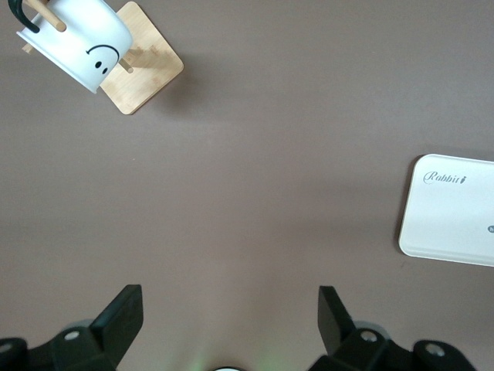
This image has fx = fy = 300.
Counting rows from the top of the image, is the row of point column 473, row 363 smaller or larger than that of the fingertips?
larger

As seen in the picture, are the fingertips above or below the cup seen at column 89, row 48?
below

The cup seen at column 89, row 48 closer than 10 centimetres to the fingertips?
no

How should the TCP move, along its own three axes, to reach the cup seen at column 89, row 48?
16.9 centimetres left, 20.4 centimetres up, 18.7 centimetres forward

